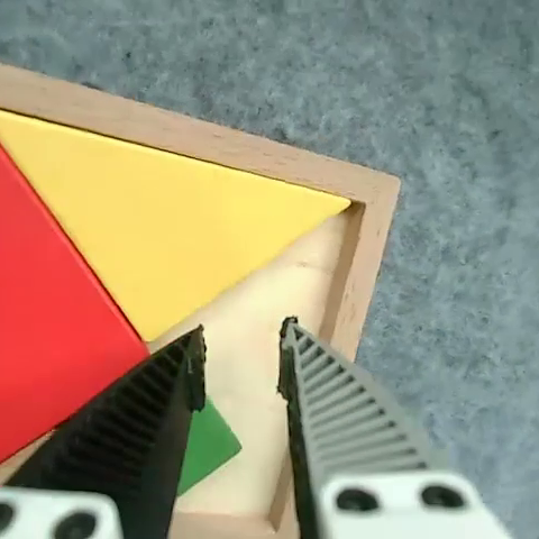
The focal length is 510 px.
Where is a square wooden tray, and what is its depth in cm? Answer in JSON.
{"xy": [372, 243], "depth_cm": 14.8}
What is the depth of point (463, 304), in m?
0.172
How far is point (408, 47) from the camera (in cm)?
15.2
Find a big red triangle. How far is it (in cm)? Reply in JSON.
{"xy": [7, 326], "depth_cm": 12.2}
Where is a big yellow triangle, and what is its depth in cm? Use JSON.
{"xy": [165, 224], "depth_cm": 13.0}
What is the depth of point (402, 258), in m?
0.162
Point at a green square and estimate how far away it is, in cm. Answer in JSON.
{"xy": [209, 445], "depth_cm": 14.1}
